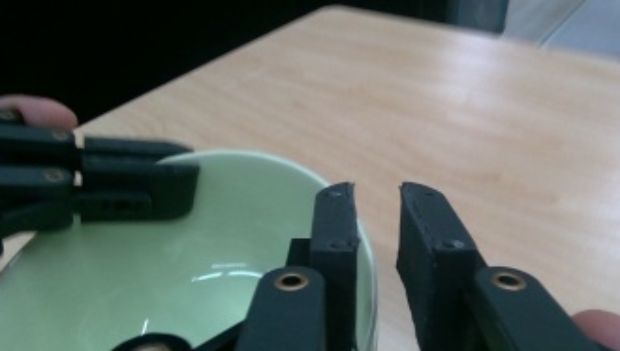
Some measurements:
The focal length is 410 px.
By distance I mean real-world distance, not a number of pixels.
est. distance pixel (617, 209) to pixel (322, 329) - 0.28 m.
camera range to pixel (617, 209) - 0.26 m.
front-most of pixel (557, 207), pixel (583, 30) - Pixel (557, 207).
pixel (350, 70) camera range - 0.46 m.
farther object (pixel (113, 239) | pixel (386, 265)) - Pixel (386, 265).
